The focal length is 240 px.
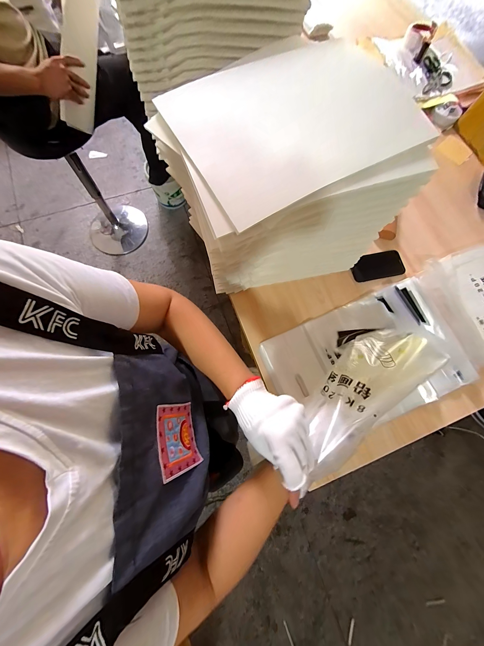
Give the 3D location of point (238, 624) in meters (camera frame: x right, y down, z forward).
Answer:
(-0.017, 1.435, 1.148)

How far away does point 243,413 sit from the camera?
327 millimetres

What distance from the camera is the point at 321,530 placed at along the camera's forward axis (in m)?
1.326

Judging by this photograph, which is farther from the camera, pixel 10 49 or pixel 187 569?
pixel 10 49

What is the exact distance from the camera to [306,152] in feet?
1.156

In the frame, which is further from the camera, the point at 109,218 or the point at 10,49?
the point at 109,218

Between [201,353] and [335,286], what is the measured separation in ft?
1.604

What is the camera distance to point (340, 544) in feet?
4.212

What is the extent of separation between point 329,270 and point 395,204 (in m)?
0.244

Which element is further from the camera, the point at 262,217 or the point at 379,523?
the point at 379,523

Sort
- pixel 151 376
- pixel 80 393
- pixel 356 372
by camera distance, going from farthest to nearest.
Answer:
pixel 356 372 → pixel 151 376 → pixel 80 393

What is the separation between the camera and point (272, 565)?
1.232m

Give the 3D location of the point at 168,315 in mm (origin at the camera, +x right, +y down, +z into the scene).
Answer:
(-109, -12, 357)

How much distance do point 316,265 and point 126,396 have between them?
0.527m

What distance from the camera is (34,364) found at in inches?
7.20

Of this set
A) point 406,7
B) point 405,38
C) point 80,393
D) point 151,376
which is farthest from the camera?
point 406,7

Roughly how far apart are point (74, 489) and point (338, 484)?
165.1 cm

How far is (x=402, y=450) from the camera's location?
1.494 m

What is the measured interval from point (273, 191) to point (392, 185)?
7.43 inches

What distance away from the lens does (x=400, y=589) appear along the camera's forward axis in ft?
4.221

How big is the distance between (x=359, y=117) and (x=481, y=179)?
0.722m

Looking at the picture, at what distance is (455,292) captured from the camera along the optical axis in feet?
2.178

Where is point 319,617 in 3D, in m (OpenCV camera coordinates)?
(0.397, 1.507, 1.234)
